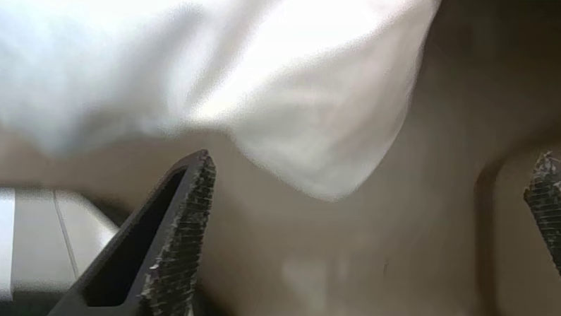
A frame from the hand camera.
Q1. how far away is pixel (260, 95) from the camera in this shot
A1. Approximately 269 millimetres.

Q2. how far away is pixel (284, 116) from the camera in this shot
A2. Approximately 281 millimetres.

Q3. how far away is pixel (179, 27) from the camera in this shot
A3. Approximately 245 millimetres.

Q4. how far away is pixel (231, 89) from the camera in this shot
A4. Approximately 272 millimetres.

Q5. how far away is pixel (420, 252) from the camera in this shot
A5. Approximately 663 millimetres.

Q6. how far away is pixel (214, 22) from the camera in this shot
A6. Approximately 237 millimetres.

